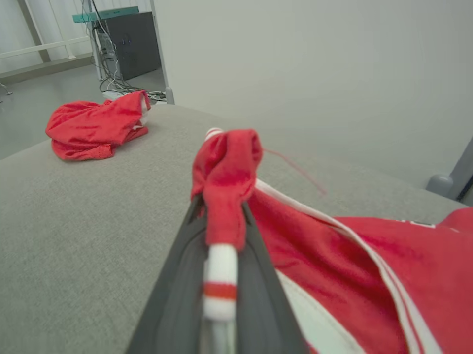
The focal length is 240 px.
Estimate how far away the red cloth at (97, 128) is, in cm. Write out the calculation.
Real size: about 14.2 cm
Opposite edges: (48, 136), (140, 122)
Apparent size = sqrt((140 - 48)^2 + (136 - 122)^2) = 93 px
Distance from the camera = focal length * real size / apparent size = 240 * 14.2 / 93 = 36.6 cm
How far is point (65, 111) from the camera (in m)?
0.42
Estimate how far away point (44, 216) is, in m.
0.28
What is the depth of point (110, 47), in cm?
187.7
